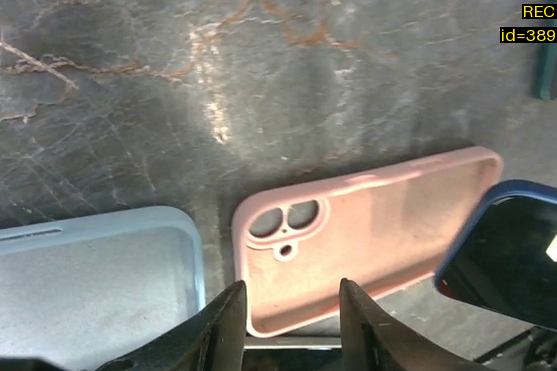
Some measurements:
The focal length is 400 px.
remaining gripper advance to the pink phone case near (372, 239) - 52 millimeters
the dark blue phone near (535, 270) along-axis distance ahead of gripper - 10 millimeters
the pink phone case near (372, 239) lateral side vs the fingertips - right
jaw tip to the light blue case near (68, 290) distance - 83 millimeters
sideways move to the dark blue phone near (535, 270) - 96 millimeters right
